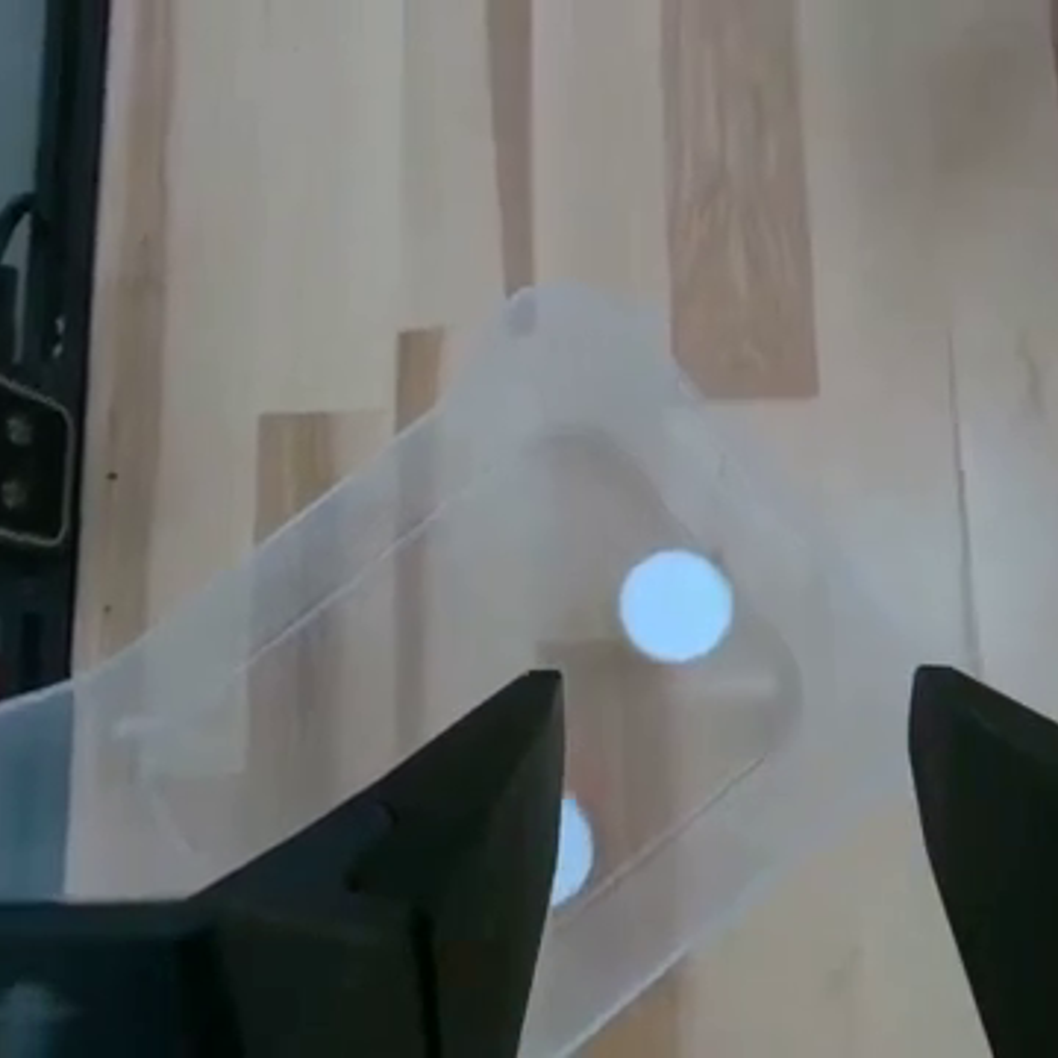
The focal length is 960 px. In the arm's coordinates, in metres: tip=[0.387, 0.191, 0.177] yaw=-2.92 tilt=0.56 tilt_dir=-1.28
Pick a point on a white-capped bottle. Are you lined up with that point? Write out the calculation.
White-capped bottle: pixel (677, 606)
Going straight down, the gripper lands at: (702, 718)
Gap right in the picture ≈ -0.007 m
Gap up in the picture ≈ 0.025 m
Picture right, in the arm's axes = (cos(yaw), sin(yaw)) = (cos(-2.92), sin(-2.92)) = (-0.976, -0.220)
Picture up, in the arm's axes = (-sin(yaw), cos(yaw)) = (0.220, -0.976)
Move = gap right × picture right + gap up × picture up = -0.007 × (-0.976, -0.220) + 0.025 × (0.220, -0.976) = (0.012, -0.023) m
Target = tip + move = (0.387, 0.191) + (0.012, -0.023) = (0.399, 0.168) m
Distance to move = √(0.012² + (-0.023)²) = 0.026 m
Lined up (within 0.02 m)? 0.026 ≥ 0.02, so no
